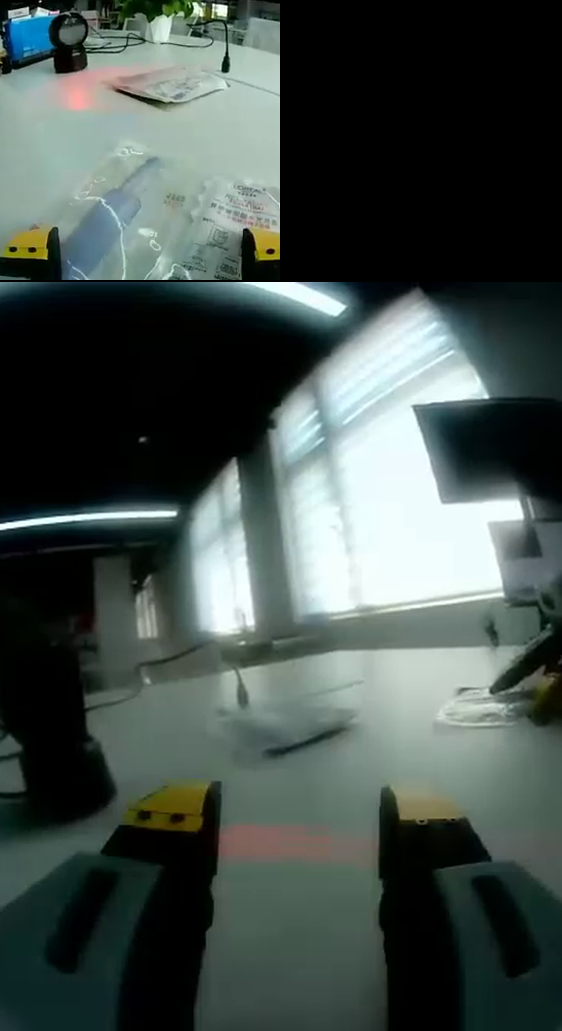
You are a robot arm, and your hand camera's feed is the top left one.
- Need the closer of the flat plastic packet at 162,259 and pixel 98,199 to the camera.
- The flat plastic packet at 162,259 sits closer.
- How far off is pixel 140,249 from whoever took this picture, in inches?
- 4.6 in.
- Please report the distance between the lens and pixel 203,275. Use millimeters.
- I'd say 98 mm.
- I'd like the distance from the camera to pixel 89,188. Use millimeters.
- Close to 162 mm.
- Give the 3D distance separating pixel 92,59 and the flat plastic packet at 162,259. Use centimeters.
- They're about 56.6 cm apart.
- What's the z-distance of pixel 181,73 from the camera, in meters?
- 0.370 m, roughly.
